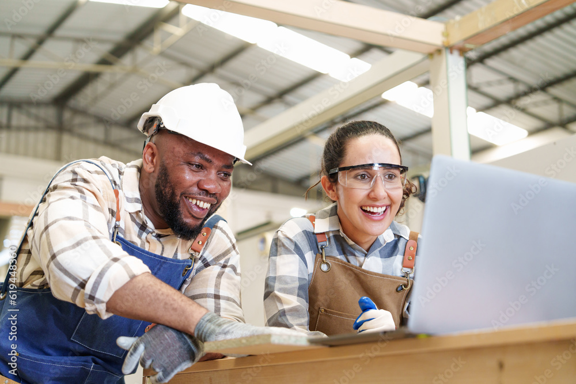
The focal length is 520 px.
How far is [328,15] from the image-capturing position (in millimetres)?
2373

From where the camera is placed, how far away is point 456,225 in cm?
86

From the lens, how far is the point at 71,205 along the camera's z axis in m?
1.42

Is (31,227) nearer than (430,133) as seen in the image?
Yes

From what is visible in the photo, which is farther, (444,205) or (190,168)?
(190,168)

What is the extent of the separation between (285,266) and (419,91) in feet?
24.5

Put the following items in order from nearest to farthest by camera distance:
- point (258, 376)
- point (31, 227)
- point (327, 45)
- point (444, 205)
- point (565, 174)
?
point (444, 205)
point (258, 376)
point (31, 227)
point (565, 174)
point (327, 45)

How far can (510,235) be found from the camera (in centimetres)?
93

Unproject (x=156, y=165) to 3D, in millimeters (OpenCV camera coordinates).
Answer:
(-468, -95, 1852)

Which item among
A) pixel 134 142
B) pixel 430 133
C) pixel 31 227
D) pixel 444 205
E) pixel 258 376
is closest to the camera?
pixel 444 205

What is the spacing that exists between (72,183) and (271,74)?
8.23m

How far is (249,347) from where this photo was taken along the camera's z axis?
1.04 meters

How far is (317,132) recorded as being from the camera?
37.4 ft

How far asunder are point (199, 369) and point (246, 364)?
0.29 meters

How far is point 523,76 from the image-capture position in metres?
7.94

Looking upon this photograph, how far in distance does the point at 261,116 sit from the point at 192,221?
9.45m

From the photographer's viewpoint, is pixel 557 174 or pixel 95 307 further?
pixel 557 174

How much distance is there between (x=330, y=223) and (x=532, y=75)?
7171 mm

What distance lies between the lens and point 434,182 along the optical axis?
85 cm

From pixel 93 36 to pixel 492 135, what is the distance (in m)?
7.88

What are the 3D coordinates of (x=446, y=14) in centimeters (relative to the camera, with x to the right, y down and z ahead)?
(208, -234, 682)

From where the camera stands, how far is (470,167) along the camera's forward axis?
878 mm

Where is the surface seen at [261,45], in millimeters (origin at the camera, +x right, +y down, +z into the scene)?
(-433, -2367, 8383)
